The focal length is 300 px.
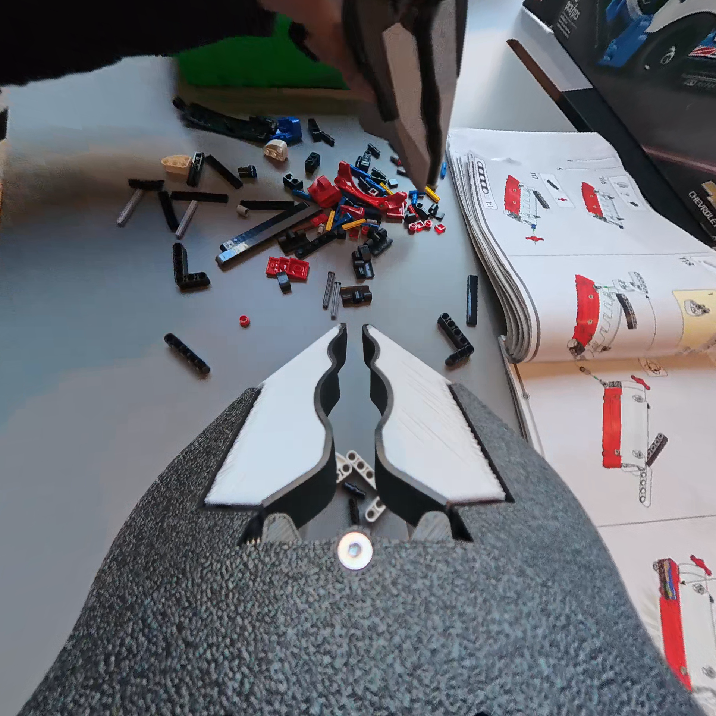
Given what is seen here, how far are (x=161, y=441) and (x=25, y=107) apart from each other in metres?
0.366

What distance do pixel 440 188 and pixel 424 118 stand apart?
86 millimetres

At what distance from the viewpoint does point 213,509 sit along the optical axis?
0.062 metres

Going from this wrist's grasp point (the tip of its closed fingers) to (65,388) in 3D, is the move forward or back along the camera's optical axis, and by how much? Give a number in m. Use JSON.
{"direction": "forward", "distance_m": 0.048}

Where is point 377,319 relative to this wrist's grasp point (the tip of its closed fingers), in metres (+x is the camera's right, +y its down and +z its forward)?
(0.016, -0.017, 0.089)

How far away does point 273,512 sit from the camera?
2.45 inches

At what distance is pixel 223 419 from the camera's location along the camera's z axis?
83mm

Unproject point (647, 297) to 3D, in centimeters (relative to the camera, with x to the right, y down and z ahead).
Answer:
(20.6, -4.3, 21.4)

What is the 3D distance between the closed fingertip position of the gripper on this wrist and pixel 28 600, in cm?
22.6

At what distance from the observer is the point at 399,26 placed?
17.1 centimetres

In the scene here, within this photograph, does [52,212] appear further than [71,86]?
No

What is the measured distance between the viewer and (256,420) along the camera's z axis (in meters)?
0.083

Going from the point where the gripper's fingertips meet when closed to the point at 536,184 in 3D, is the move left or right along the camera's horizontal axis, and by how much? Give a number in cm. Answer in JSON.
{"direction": "right", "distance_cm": 17.9}

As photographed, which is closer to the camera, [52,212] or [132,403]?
[132,403]

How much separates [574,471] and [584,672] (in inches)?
8.09

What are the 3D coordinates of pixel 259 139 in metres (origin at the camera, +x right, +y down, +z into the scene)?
(-0.097, -0.215, 0.296)

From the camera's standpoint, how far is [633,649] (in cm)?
4.4

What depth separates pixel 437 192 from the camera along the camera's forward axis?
11.71 inches

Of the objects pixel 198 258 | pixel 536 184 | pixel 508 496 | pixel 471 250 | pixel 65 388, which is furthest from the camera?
pixel 536 184

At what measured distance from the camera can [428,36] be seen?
0.604ft

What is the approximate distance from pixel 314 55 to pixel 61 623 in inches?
15.46

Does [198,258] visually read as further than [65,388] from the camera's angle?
Yes

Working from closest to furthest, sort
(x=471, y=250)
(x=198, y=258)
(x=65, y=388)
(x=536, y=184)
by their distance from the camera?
(x=65, y=388) < (x=198, y=258) < (x=471, y=250) < (x=536, y=184)

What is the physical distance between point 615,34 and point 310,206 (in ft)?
1.420

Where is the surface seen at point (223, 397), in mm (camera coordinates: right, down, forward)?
(-93, 27, 208)

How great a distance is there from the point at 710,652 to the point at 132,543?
0.311 meters

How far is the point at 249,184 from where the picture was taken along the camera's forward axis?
280mm
